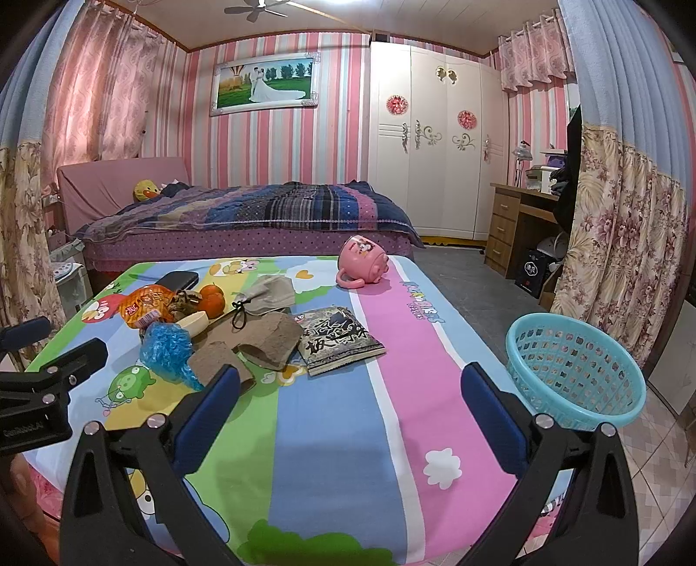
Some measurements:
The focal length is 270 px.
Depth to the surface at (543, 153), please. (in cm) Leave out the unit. 157.8
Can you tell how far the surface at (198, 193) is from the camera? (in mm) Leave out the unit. 2316
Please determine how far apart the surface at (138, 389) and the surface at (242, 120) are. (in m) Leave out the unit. 3.295
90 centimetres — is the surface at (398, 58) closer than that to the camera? no
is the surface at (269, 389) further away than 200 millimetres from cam yes
